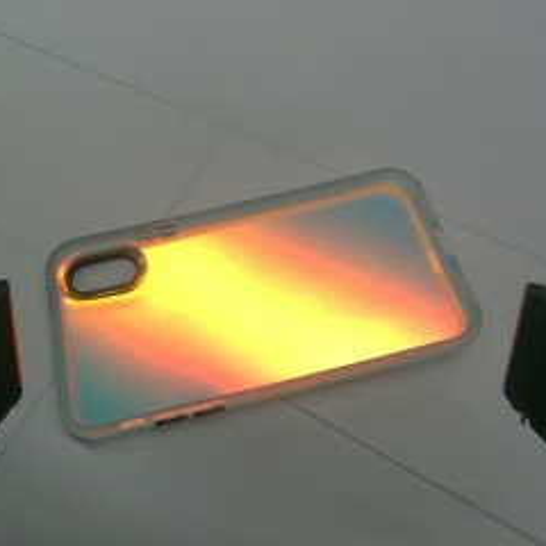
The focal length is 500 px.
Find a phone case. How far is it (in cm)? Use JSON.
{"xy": [292, 290], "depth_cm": 18.8}
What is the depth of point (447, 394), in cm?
16.9
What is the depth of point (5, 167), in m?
0.223
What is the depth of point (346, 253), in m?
0.192
